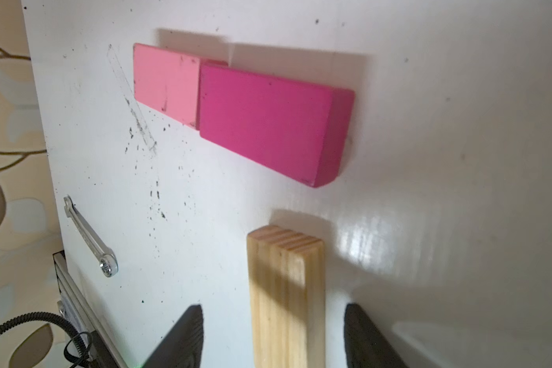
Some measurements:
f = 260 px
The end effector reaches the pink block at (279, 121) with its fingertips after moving 0 cm right, 6 cm up and 2 cm forward.
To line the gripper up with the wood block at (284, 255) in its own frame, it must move 2 cm up.
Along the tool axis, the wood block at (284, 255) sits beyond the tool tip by 1 cm.
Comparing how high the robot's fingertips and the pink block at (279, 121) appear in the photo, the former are lower.
